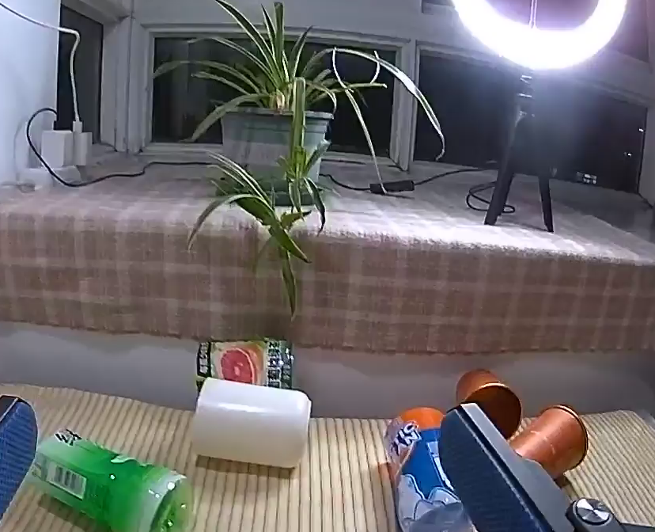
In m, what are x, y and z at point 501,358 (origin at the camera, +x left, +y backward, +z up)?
(-0.214, -0.559, -0.109)

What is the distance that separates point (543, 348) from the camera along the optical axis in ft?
1.849

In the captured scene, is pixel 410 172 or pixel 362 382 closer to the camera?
pixel 362 382

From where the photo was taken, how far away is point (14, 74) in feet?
1.752

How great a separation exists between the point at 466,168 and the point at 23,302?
1.142 meters

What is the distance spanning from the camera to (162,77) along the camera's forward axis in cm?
113.7

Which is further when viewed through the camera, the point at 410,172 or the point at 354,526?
the point at 410,172

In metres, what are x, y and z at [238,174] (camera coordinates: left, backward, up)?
(0.078, -0.424, 0.082)

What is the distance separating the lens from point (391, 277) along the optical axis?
1.671ft

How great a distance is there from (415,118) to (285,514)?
106.6 cm

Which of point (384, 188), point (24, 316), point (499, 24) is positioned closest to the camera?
point (24, 316)

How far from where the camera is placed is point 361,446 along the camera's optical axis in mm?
465

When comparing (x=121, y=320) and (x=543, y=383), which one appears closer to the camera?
(x=121, y=320)

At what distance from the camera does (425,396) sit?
0.561 m

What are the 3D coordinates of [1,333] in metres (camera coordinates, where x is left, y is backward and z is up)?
(0.386, -0.484, -0.083)

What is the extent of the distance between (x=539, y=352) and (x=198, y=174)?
23.43 inches

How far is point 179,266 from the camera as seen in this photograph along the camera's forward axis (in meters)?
0.483

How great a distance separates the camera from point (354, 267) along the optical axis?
504 millimetres

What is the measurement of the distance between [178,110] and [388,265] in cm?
90.0

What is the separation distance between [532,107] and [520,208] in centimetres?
22.0

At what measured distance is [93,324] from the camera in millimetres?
491

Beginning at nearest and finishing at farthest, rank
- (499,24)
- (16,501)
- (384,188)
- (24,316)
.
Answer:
(16,501)
(24,316)
(499,24)
(384,188)

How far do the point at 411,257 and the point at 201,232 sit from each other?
8.59 inches
